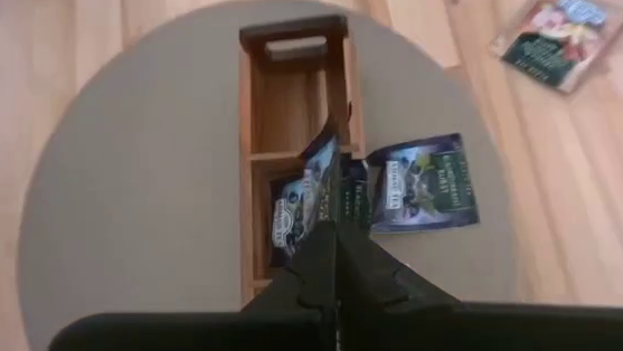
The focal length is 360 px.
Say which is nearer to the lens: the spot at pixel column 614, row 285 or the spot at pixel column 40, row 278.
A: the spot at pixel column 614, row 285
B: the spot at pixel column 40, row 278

A

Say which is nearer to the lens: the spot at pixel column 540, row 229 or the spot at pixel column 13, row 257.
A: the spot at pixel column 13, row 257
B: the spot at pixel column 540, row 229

B

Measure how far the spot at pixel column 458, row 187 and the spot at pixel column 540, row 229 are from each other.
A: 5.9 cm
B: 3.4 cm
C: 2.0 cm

A

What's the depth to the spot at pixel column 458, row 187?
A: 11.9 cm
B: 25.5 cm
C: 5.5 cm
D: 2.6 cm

B

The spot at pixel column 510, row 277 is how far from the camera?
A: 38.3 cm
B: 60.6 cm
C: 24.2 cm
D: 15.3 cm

C

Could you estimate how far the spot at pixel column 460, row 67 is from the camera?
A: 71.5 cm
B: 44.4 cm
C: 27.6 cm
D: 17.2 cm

C

